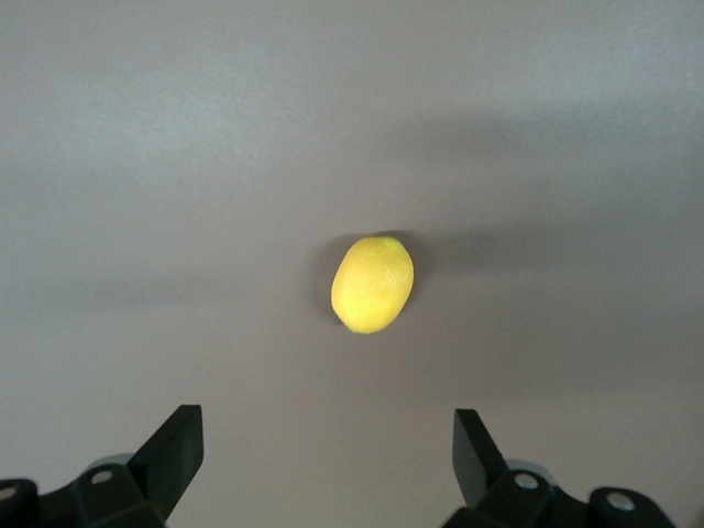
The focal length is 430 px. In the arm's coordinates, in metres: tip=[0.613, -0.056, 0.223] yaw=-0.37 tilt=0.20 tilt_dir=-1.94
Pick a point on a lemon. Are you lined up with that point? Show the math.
Lemon: pixel (372, 283)
Spot straight below the gripper: (341, 284)
Offset right in the picture ≈ 0.024 m
Offset up in the picture ≈ 0.003 m
Picture right, in the arm's axes = (cos(yaw), sin(yaw)) = (cos(-0.37), sin(-0.37)) = (0.932, -0.362)
Picture up, in the arm's axes = (-sin(yaw), cos(yaw)) = (0.362, 0.932)
Move = offset right × picture right + offset up × picture up = 0.024 × (0.932, -0.362) + 0.003 × (0.362, 0.932) = (0.023, -0.006) m
Target = tip + move = (0.613, -0.056) + (0.023, -0.006) = (0.636, -0.062) m
Distance to move = √(0.023² + (-0.006)²) = 0.024 m
Lined up (within 0.02 m)? 0.024 ≥ 0.02, so no
